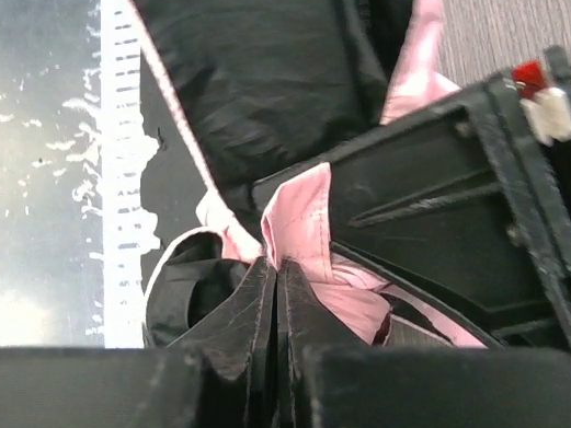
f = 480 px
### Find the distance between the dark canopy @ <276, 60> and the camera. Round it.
Maybe 13 centimeters.

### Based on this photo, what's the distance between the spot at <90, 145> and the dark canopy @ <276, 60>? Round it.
Somewhere around 20 centimeters.

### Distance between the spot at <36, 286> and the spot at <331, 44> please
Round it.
~24 centimeters

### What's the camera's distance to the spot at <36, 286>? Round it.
28 centimeters or so.

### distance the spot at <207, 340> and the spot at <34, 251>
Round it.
Best guess: 24 centimeters.

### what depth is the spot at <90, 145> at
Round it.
It's 29 centimeters away.

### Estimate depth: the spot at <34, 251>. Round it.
That's 28 centimeters.

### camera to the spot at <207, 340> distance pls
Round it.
I'd say 8 centimeters.

